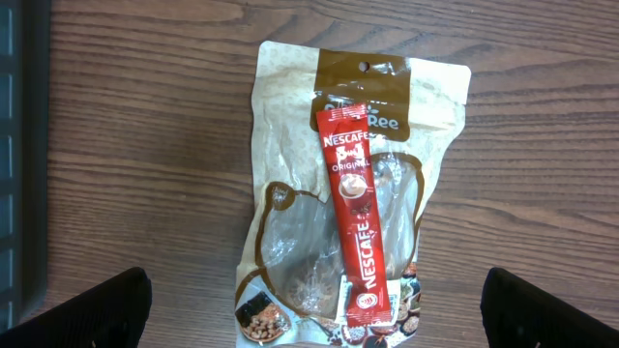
Operator: Depth of the spot at (315, 220) from the viewer, in centimetres? Digits only.
Robot: 22.7
Operator: Out of the spot at (373, 90) and the spot at (157, 294), which one is the farther away?
Robot: spot at (157, 294)
Operator: What depth does the camera see the spot at (145, 45) at, in centimetres? Digits only.
Robot: 22.5
